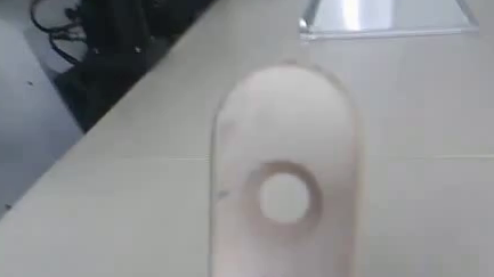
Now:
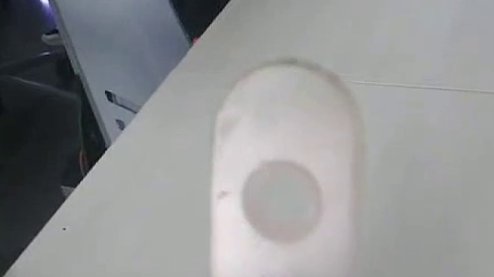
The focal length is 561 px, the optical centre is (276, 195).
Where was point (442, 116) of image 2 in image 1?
hidden
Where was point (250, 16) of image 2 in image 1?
[139, 109]
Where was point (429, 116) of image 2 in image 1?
hidden
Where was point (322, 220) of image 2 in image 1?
moved
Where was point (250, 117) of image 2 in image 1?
moved
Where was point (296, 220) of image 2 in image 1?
moved
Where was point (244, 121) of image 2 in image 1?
moved
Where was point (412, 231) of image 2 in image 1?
out of view
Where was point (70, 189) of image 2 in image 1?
out of view
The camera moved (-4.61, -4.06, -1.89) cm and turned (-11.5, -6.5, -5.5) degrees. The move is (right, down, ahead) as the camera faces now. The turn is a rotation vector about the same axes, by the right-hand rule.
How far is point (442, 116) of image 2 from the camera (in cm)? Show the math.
Same point in image 1: hidden, so can't triangulate
Depth ≈ 54.9 cm
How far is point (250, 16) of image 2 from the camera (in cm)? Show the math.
Same point in image 1: (139, 109)
Lens distortion: small
With the camera's turn undone = (139, 109) rotated by (11.5, 6.5, 5.5) degrees = (214, -19)
Parallax in x = 214 - 250 = -36 px
Pixels from centre = 214 - 276 = -62 px
Depth = (focal length * move right - pixels from centre * move ahead) / parallax = (561 * (-4.61) - (-62) * (-1.89)) / (-36) = (-2586.21 - 117.18) / (-36) = -2703.39 / (-36) = 75.1 cm
